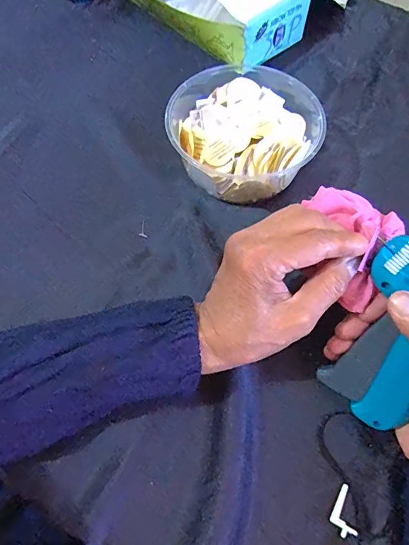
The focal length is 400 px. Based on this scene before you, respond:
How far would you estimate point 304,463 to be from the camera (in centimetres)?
29.5

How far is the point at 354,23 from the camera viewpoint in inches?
20.40

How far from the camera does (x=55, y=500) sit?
287 millimetres

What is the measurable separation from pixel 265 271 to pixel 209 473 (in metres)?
0.15

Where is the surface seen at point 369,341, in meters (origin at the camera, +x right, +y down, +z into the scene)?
(0.114, 0.047, 0.278)

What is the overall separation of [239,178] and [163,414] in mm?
209

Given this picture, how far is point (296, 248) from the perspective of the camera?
243 millimetres

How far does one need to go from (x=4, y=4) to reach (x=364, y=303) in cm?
61.1

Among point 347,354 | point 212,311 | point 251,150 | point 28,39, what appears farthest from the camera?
point 28,39

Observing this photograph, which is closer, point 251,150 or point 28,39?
point 251,150

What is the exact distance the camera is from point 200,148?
0.38m

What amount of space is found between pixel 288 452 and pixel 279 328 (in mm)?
110

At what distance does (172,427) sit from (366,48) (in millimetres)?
497

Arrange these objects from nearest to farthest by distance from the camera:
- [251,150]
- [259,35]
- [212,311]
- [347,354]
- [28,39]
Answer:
1. [212,311]
2. [347,354]
3. [251,150]
4. [259,35]
5. [28,39]

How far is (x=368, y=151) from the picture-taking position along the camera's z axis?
42.8 centimetres

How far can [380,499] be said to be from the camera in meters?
0.28

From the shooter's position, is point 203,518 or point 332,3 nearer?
point 203,518

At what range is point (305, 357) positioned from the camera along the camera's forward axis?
0.32 metres

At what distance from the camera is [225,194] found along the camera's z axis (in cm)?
38.0

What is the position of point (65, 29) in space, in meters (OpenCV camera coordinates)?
(-0.185, -0.324, 0.530)

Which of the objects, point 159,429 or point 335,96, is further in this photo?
point 335,96

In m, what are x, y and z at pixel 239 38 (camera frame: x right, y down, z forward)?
(0.040, -0.263, 0.444)

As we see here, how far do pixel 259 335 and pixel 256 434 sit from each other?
9.6cm
